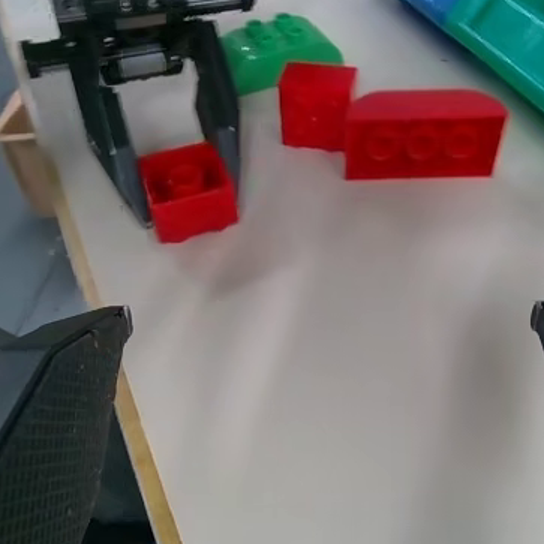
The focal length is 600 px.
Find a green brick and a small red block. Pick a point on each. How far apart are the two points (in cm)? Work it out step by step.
Green brick: pixel (260, 48), depth ≈ 28.4 cm
Small red block: pixel (189, 188), depth ≈ 22.0 cm
Gap across the image ≈ 7.9 cm
Depth gap = 28.4 - 22.0 = 6.4 cm
Straight-line distance = sqrt(gap across the image^2 + depth gap^2) = sqrt(7.9^2 + 6.4^2) = 10.2 cm
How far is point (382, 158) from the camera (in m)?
0.24
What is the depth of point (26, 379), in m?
0.07
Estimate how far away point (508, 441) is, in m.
0.17
